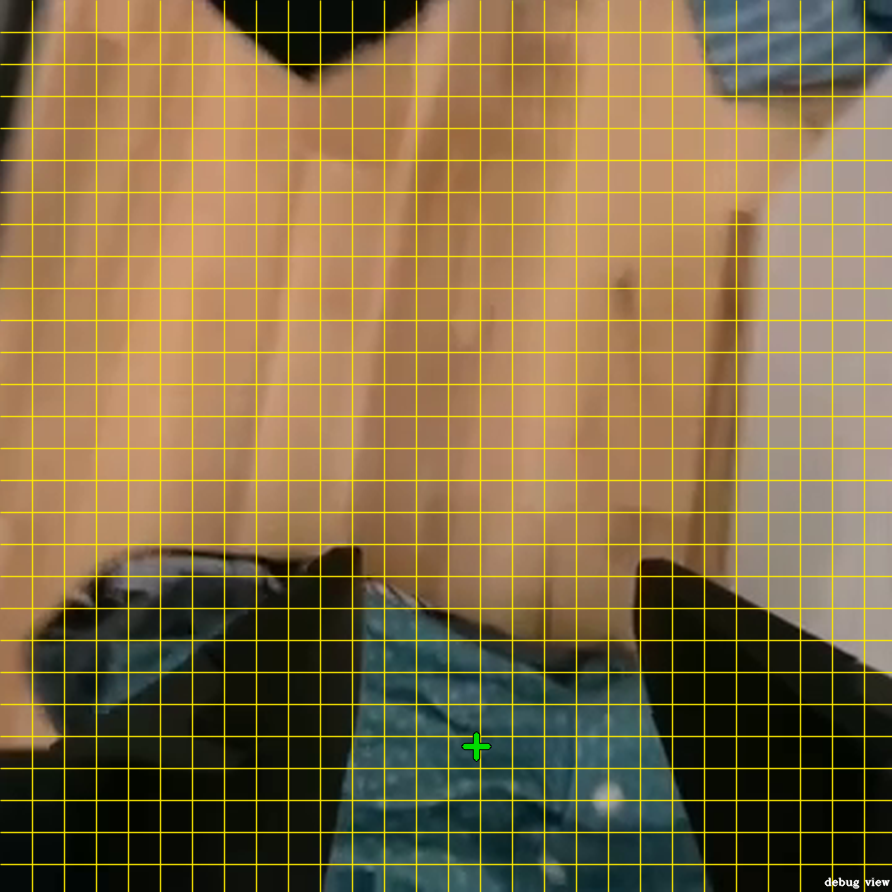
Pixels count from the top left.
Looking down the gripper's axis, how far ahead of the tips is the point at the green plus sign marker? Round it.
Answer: 15 centimeters in the pointing direction.
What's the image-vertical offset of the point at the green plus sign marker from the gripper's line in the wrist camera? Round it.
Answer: The point at the green plus sign marker is 16 centimeters down.
